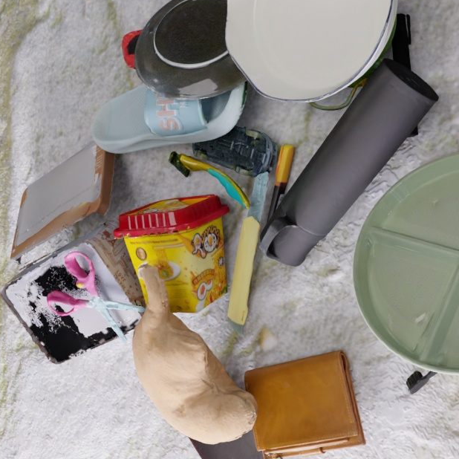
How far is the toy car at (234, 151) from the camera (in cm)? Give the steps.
Edge pixels: (193, 143), (269, 172)
Physical size parallel to the image plane ≈ 9.7 cm
Apparent size = √((269 − 193)² + (172 − 143)²) = 81 px
Focal length ≈ 680 px
Depth = focal length × physical size / apparent size = 680 × 9.7 / 81 = 81.4 cm
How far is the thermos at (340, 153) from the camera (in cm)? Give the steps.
Edge pixels: (415, 73), (273, 258)
Physical size parallel to the image plane ≈ 24.5 cm
Apparent size = √((415 − 273)² + (258 − 73)²) = 233 px
Depth = focal length × physical size / apparent size = 680 × 24.5 / 233 = 71.5 cm
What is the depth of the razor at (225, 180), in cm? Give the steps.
Edge pixels: (169, 158), (249, 201)
Physical size parallel to the image plane ≈ 10.9 cm
Apparent size = √((249 − 169)² + (201 − 158)²) = 91 px
Depth = focal length × physical size / apparent size = 680 × 10.9 / 91 = 81.5 cm
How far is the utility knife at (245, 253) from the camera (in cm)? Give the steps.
Edge pixels: (259, 174), (234, 328)
Physical size parallel to the image plane ≈ 18.5 cm
Apparent size = √((259 − 234)² + (328 − 174)²) = 156 px
Depth = focal length × physical size / apparent size = 680 × 18.5 / 156 = 80.6 cm
